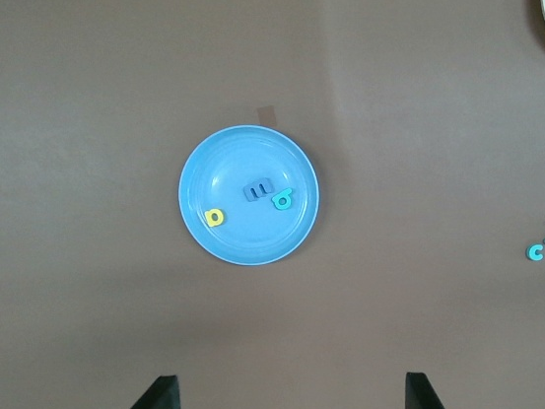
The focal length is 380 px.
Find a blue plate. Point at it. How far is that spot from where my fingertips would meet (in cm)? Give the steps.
Where the fingertips would meet: at (294, 381), depth ≈ 16.4 cm
Blue plate: at (248, 182), depth ≈ 55.9 cm
Ahead = object depth − fingertip depth = 55.9 − 16.4 = 39.5 cm
Right of the fingertips ≈ -9.1 cm
Down from the fingertips ≈ -14.1 cm
Straight-line distance = √(ahead² + right² + down²) = √(39.5² + (-9.1)² + (-14.1)²) = 42.9 cm
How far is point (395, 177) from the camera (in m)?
0.570
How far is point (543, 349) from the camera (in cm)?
61.8
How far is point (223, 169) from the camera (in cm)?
55.4
